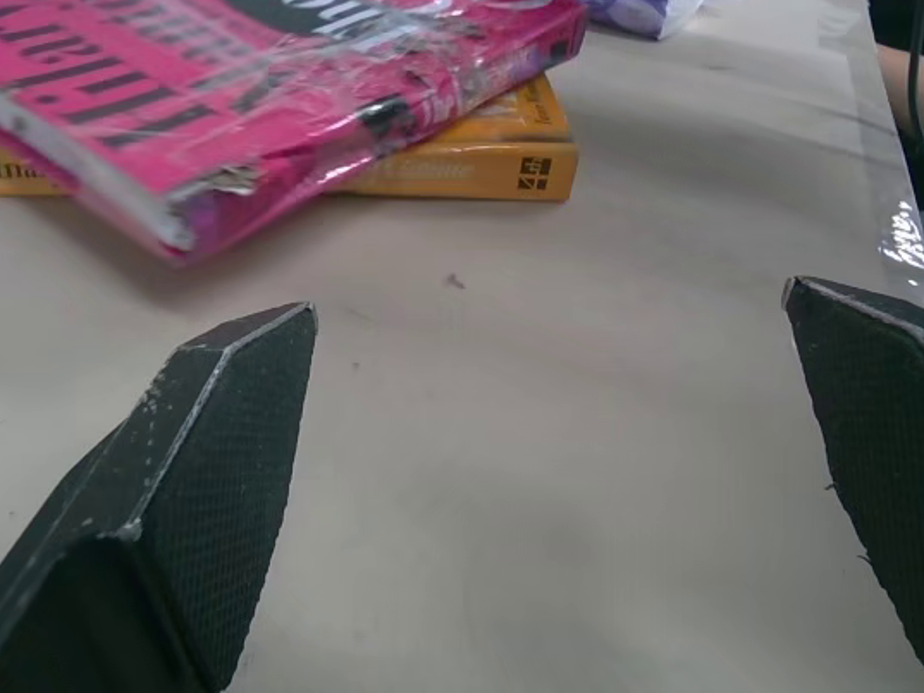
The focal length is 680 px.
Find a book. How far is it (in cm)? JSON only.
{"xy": [197, 95], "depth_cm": 21.8}
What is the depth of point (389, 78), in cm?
24.1
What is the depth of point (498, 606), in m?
0.140
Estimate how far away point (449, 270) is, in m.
0.227
